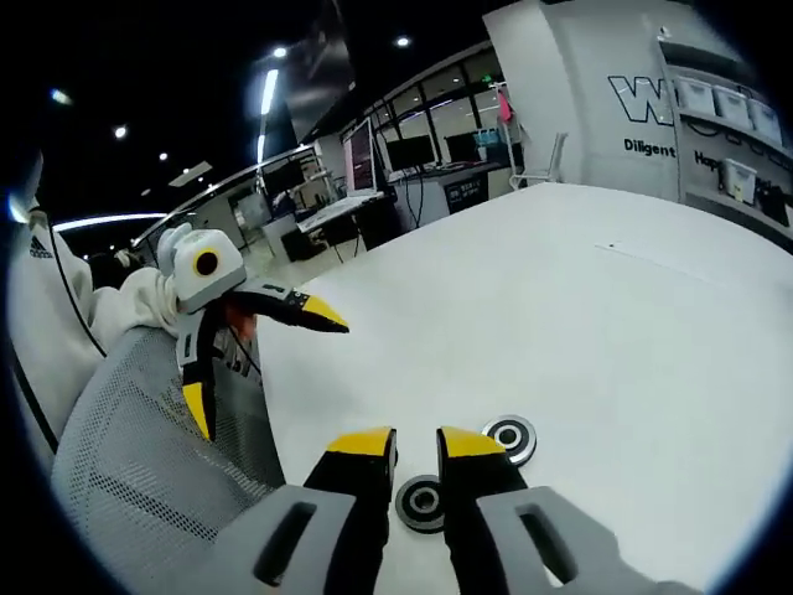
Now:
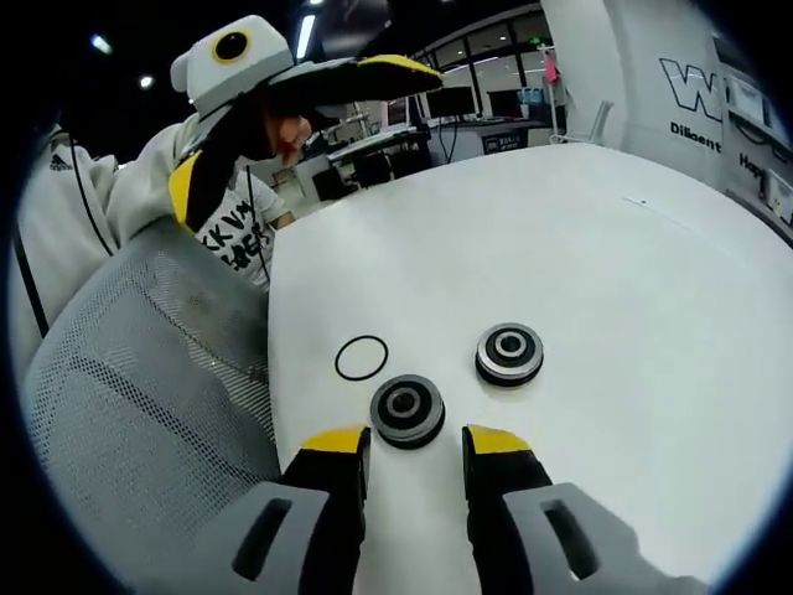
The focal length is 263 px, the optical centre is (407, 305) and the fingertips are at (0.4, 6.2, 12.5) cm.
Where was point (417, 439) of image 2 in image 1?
[436, 528]
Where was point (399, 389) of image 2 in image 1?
[420, 489]
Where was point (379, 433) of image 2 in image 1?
[405, 524]
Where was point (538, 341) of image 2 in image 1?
[531, 429]
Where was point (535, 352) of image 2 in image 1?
[529, 439]
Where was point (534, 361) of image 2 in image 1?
[529, 446]
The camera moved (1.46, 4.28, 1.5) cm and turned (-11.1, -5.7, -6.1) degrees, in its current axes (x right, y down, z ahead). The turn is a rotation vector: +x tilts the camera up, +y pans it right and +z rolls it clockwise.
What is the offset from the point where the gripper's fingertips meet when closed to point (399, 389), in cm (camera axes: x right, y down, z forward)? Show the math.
Match in image 1: (420, 489)
Lens distortion: too large to triangulate
Depth ≈ 14.7 cm
Right of the camera ≈ -0.5 cm
Down from the camera ≈ 4.9 cm
From the fingertips = (right, down, depth) − fingertips = (-0.5, 4.9, 14.7) − (0.4, 6.2, 12.5) = (-0.9, -1.3, 2.2) cm
Would the fingertips close on that exact spot? no
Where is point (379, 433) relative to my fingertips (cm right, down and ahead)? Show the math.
Match in image 1: (405, 524)
Lens distortion: too large to triangulate
Depth ≈ 13.8 cm
Right of the camera ≈ -1.6 cm
Down from the camera ≈ 7.4 cm
From the fingertips = (right, down, depth) − fingertips = (-1.6, 7.4, 13.8) − (0.4, 6.2, 12.5) = (-2.0, 1.2, 1.3) cm
Would the fingertips close on that exact spot? maybe
